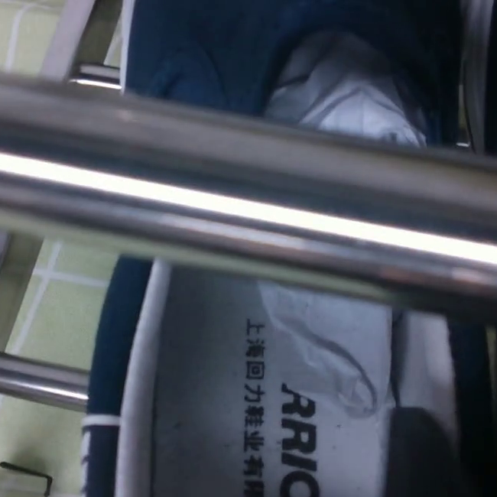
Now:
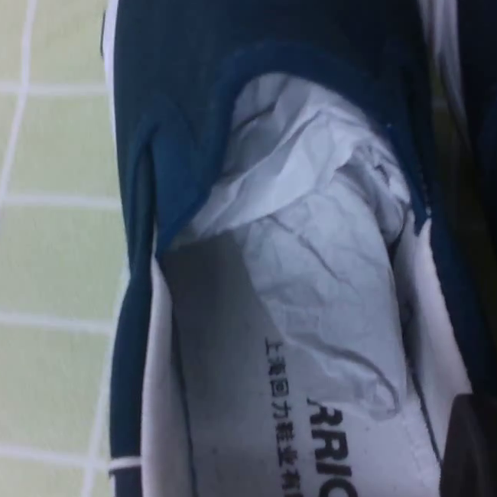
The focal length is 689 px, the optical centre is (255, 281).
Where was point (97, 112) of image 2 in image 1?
out of view
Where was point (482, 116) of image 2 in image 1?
moved
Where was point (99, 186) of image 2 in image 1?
out of view
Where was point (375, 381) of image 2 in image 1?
moved
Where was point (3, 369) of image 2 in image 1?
out of view
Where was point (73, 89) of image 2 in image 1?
out of view
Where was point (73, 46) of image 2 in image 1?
out of view
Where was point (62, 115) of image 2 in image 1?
out of view
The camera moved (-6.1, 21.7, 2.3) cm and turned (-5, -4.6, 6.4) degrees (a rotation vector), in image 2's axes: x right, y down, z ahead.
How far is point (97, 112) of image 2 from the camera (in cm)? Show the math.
In image 1: out of view, so can't triangulate
Depth by eye ≈ 23.0 cm
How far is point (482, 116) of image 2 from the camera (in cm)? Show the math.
In image 1: it moved, so can't triangulate
Depth by eye ≈ 16.7 cm
